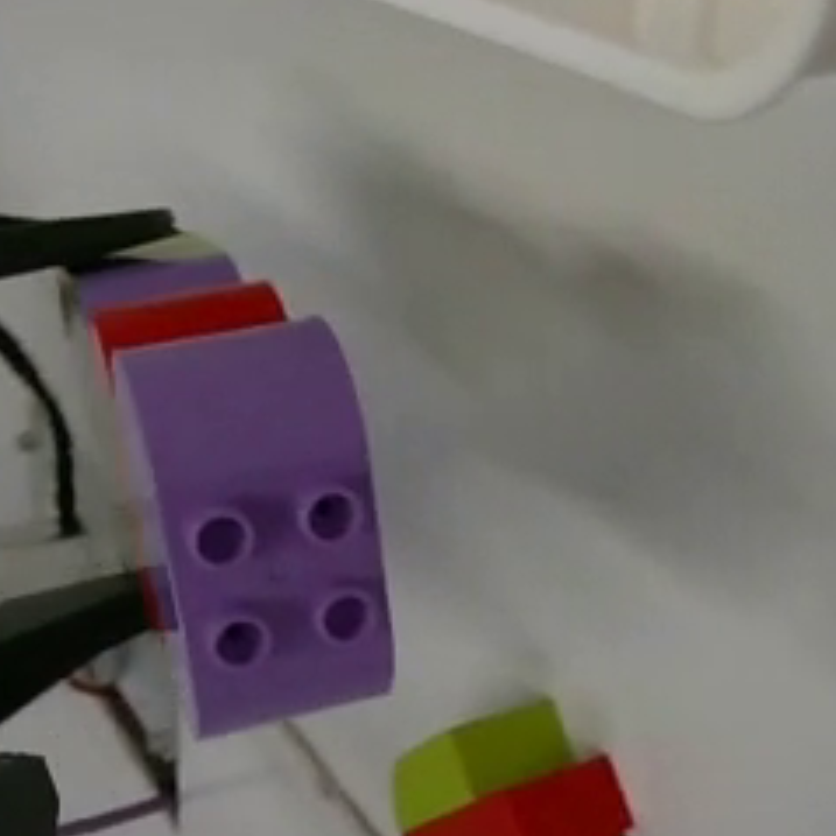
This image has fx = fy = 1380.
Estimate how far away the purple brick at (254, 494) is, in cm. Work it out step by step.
Physical size ~ 5.7 cm
Endpoints: (225, 332), (294, 714)
Apparent size = sqrt((294 - 225)**2 + (714 - 332)**2) = 388 px
Distance = focal length * physical size / apparent size = 1380 * 5.7 / 388 = 20.3 cm
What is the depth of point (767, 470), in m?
0.269
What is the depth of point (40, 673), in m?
0.269
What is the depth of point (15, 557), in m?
0.604
